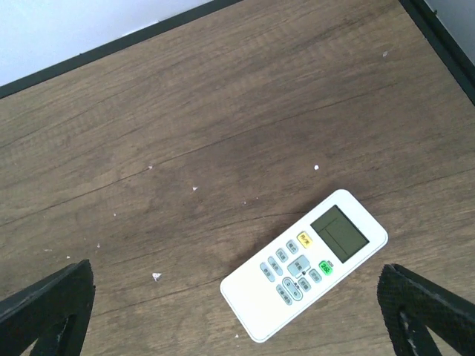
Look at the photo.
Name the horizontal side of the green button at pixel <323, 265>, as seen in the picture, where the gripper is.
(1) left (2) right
(1)
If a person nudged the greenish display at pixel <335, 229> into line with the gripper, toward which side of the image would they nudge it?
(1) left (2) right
(1)
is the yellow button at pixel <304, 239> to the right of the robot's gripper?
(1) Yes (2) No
(1)
